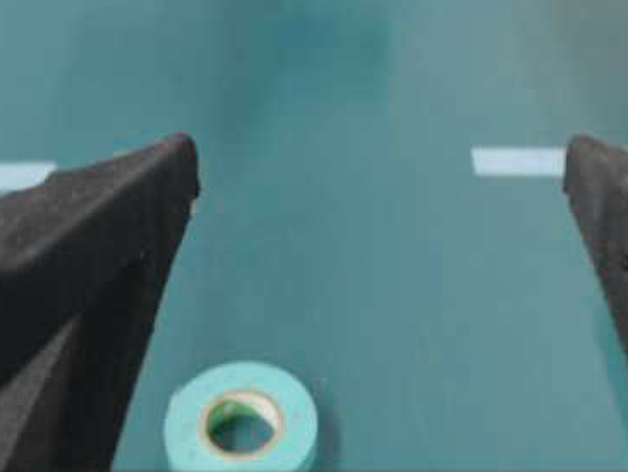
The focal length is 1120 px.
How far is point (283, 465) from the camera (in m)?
0.38
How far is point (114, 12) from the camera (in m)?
0.61
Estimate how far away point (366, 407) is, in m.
0.41
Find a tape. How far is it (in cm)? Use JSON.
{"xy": [232, 390], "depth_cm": 40.2}
